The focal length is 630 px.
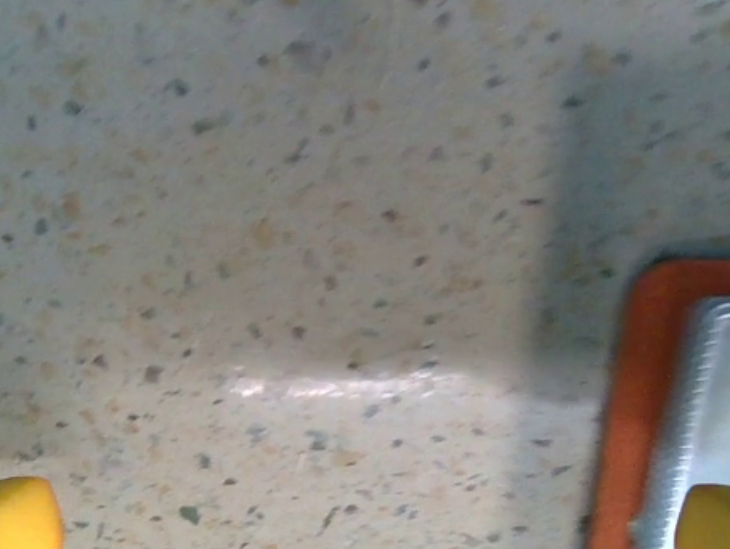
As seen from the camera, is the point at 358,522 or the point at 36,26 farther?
the point at 358,522

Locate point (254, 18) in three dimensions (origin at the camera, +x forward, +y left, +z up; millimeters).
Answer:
(82, 14, 33)

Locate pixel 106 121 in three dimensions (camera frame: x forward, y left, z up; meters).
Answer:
(0.085, 0.035, 0.021)

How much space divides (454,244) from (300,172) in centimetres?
2.6

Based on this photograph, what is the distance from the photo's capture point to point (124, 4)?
0.080 metres

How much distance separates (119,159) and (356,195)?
1.33 inches

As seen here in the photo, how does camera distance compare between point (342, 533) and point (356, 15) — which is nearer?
point (356, 15)

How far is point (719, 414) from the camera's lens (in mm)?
107

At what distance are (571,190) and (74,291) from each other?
0.250 feet

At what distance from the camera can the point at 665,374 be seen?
10.6 centimetres

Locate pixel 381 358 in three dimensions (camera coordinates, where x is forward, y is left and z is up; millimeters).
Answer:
(101, -3, -14)

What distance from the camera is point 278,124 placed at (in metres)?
0.087

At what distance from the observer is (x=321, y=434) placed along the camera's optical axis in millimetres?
106

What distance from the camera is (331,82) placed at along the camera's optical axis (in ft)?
0.280

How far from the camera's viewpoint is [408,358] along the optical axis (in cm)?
10.2

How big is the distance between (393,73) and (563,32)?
0.078ft

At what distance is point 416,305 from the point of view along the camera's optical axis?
0.099 m

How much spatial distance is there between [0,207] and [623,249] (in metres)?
0.093

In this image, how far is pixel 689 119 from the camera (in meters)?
0.092

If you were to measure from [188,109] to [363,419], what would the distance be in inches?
2.22

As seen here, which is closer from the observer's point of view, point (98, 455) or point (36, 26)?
point (36, 26)
